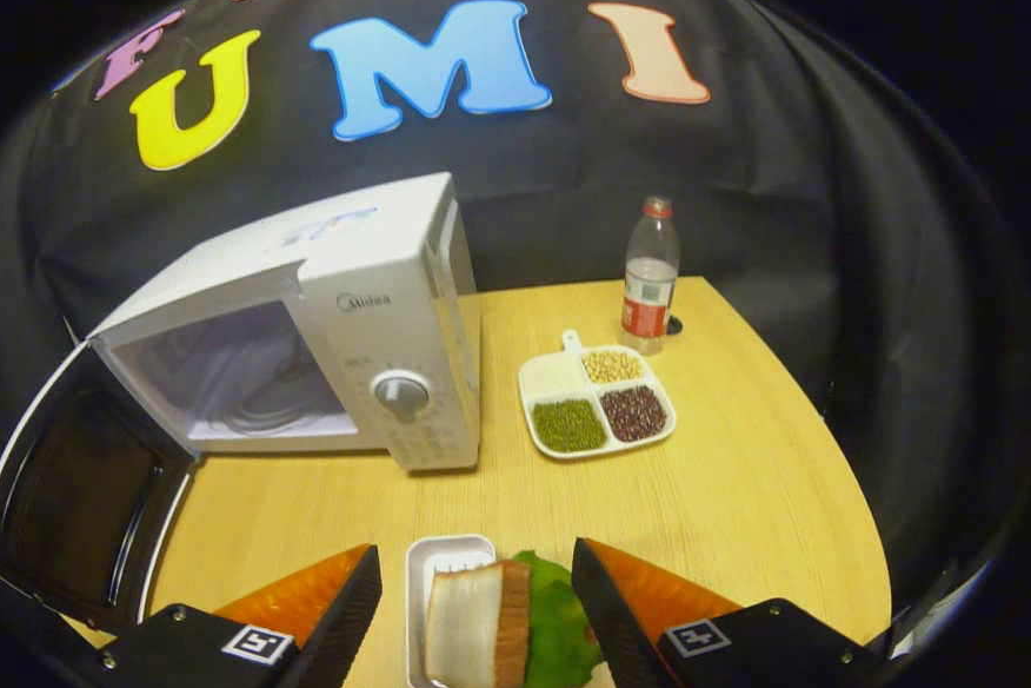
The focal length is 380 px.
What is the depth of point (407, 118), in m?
0.414
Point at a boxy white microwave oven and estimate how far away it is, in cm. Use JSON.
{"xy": [304, 371], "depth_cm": 45.1}
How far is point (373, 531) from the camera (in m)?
0.323
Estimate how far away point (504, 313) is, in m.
0.565
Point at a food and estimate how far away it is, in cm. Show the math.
Pixel: (565, 421)
Edges: (536, 431), (598, 421)
Size in pixels = √((598 − 536)² + (431 − 421)²) = 63 px
Real size ≈ 6.4 cm
Depth = focal length × real size / size in pixels = 380 × 6.4 / 63 = 38.6 cm
